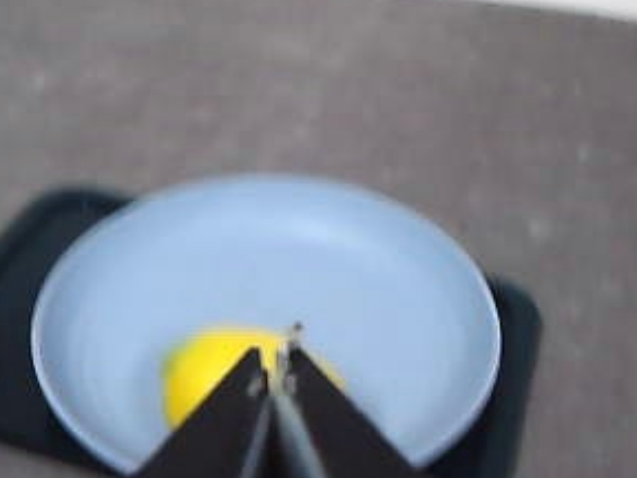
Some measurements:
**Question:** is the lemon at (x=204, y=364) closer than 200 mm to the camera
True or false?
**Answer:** False

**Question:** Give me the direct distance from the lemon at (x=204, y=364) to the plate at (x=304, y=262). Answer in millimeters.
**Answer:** 125 mm

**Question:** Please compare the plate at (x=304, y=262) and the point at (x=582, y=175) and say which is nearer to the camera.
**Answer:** The plate at (x=304, y=262)

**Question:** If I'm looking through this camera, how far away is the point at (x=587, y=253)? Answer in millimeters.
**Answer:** 525 mm

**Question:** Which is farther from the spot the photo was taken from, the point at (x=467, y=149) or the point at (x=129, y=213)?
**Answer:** The point at (x=467, y=149)

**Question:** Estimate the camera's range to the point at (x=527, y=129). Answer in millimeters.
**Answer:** 616 mm

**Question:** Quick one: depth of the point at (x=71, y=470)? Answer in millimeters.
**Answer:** 406 mm

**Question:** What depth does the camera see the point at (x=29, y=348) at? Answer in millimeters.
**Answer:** 451 mm

